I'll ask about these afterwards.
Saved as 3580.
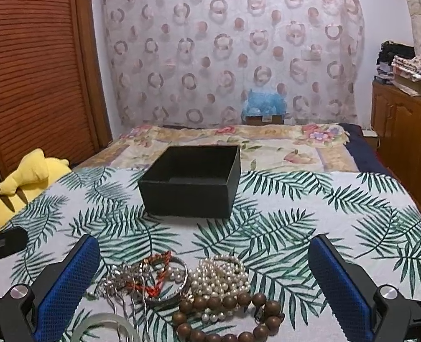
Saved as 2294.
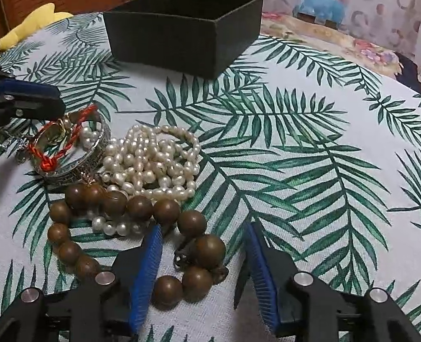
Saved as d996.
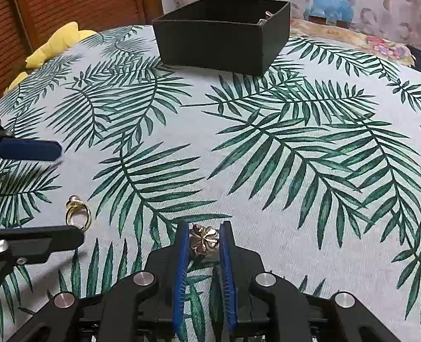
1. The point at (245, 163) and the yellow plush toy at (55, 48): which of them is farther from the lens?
The farther one is the yellow plush toy at (55, 48).
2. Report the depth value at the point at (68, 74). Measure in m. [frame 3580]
1.18 meters from the camera.
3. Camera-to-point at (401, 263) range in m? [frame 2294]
0.11 meters from the camera.
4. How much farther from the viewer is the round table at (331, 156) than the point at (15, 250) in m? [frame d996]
Just about 0.07 meters.
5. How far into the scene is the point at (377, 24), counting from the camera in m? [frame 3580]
Roughly 1.58 meters.
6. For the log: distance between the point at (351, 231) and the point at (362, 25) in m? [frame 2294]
Straight line: 2.04 meters.
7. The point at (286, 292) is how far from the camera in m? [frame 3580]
The depth is 0.23 meters.
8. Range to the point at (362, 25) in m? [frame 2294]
Roughly 1.46 meters.
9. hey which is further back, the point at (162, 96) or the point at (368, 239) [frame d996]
The point at (162, 96) is further away.
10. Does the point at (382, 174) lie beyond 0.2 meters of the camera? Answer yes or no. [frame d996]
No.
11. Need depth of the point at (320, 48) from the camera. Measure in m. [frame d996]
Close to 0.29 meters.
